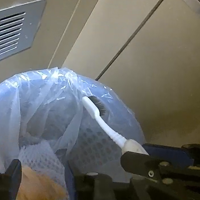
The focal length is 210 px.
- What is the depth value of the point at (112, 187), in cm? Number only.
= 9.1
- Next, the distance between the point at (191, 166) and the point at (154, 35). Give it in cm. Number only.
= 16.2
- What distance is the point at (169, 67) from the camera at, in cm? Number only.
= 26.6
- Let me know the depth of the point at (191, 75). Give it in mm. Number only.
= 249
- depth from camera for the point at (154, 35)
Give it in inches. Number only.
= 10.2
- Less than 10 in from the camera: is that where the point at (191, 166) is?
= yes
